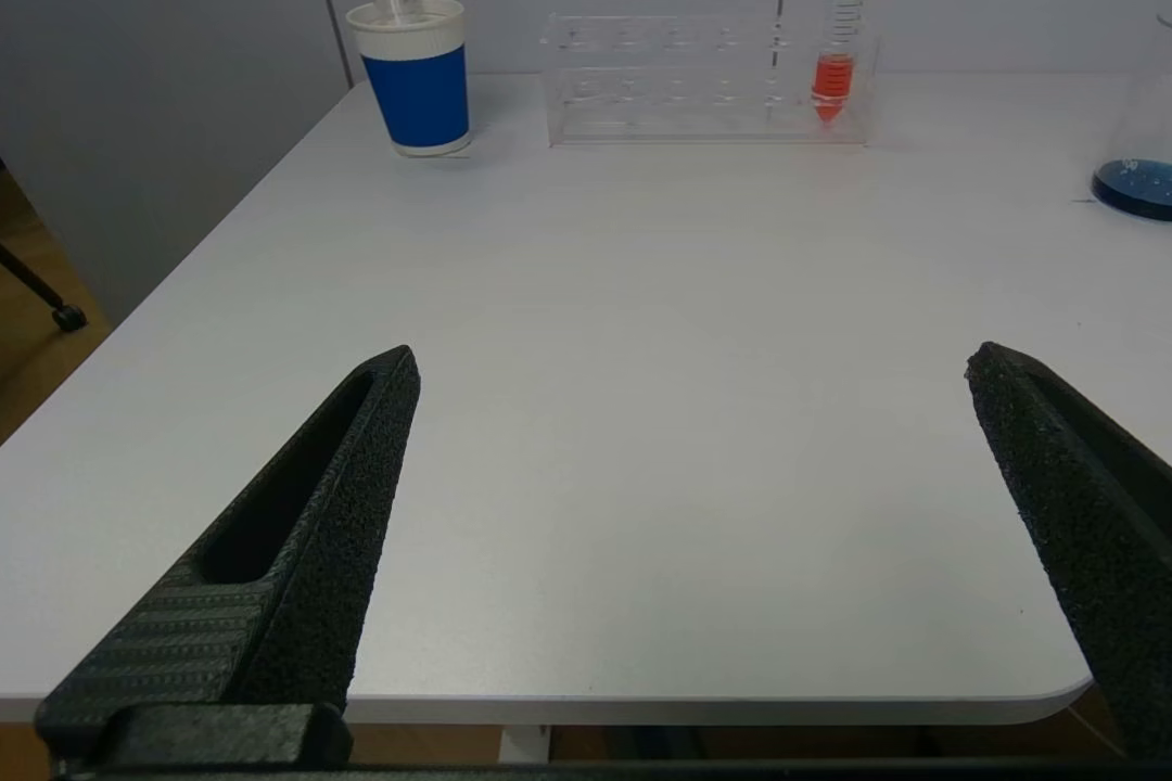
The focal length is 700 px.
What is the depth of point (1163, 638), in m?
0.074
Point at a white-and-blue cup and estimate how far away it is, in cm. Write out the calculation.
Location: (412, 45)
Edges: (370, 80), (464, 75)
Span in pixels = sqrt((464 - 370)^2 + (80 - 75)^2) = 94 px
Actual span ≈ 6.4 cm
Depth = focal length * actual span / span in pixels = 700 * 6.4 / 94 = 47.7 cm
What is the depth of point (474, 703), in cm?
21.1
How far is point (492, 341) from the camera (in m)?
0.342
